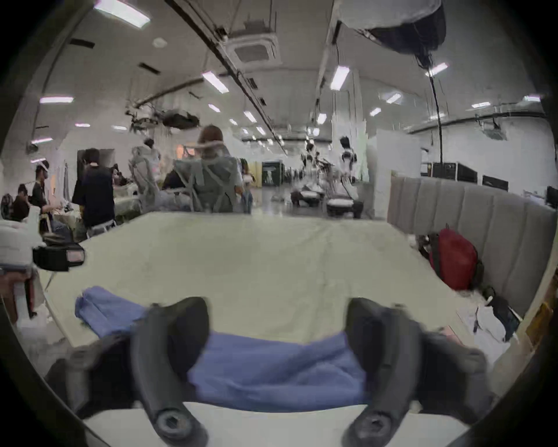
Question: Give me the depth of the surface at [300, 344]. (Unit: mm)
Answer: 254 millimeters

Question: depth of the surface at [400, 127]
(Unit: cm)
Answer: 510.0 centimeters

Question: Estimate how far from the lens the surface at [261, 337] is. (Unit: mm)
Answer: 269 millimeters

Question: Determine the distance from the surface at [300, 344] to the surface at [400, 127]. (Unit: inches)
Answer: 329.8 inches

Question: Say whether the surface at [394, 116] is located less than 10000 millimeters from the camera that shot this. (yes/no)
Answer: yes

